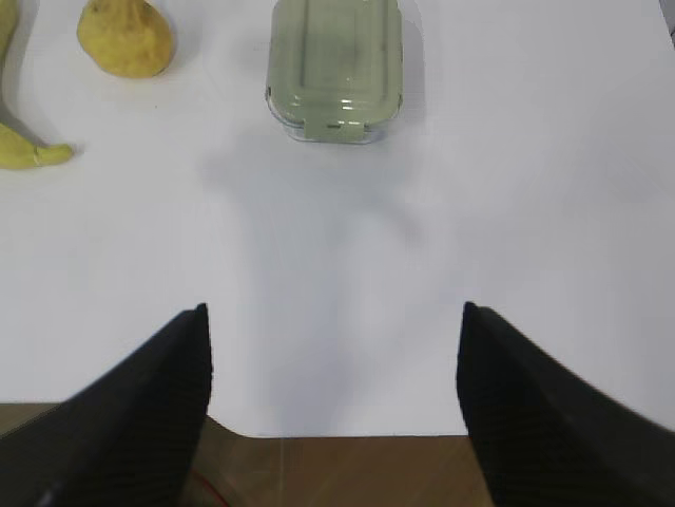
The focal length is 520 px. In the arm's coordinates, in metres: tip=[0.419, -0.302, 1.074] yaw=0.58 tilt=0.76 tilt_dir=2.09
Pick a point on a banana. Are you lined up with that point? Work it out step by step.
Banana: pixel (19, 153)
Where the gripper would land if lowered vertically: (307, 391)
Offset right in the image ≈ -0.224 m
Offset up in the image ≈ 0.177 m
Image right, in the arm's axes = (cos(yaw), sin(yaw)) = (cos(0.58), sin(0.58)) = (0.836, 0.548)
Image up, in the arm's axes = (-sin(yaw), cos(yaw)) = (-0.548, 0.836)
Move = offset right × image right + offset up × image up = -0.224 × (0.836, 0.548) + 0.177 × (-0.548, 0.836) = (-0.284, 0.025) m
New position = tip + move = (0.419, -0.302) + (-0.284, 0.025) = (0.135, -0.277) m
Distance to move = √((-0.284)² + 0.025²) = 0.285 m
Lined up (within 0.02 m)? 0.285 ≥ 0.02, so no
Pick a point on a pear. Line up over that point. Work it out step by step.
Pear: pixel (128, 37)
Where the gripper would land if lowered vertically: (307, 391)
Offset right in the image ≈ -0.145 m
Offset up in the image ≈ 0.267 m
Image right, in the arm's axes = (cos(yaw), sin(yaw)) = (cos(0.58), sin(0.58)) = (0.836, 0.548)
Image up, in the arm's axes = (-sin(yaw), cos(yaw)) = (-0.548, 0.836)
Move = offset right × image right + offset up × image up = -0.145 × (0.836, 0.548) + 0.267 × (-0.548, 0.836) = (-0.268, 0.144) m
New position = tip + move = (0.419, -0.302) + (-0.268, 0.144) = (0.151, -0.158) m
Distance to move = √((-0.268)² + 0.144²) = 0.304 m
Lined up to begin with (within 0.02 m)? 0.304 ≥ 0.02, so no
